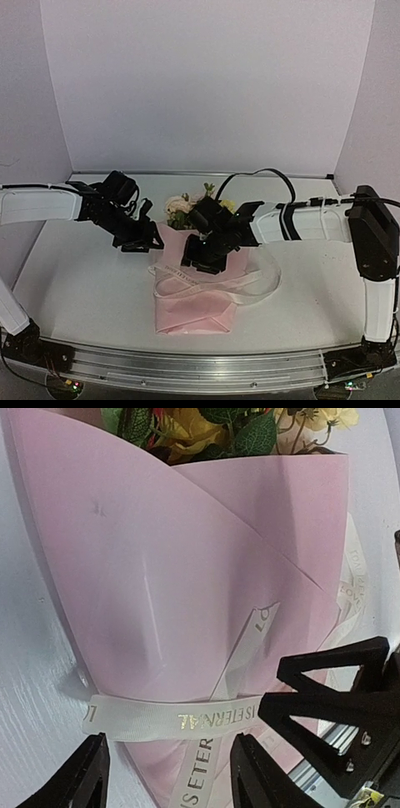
**Question:** Camera-to-ribbon at pixel (x=165, y=719) range? No need to be exact.
**Answer:** 6 inches.

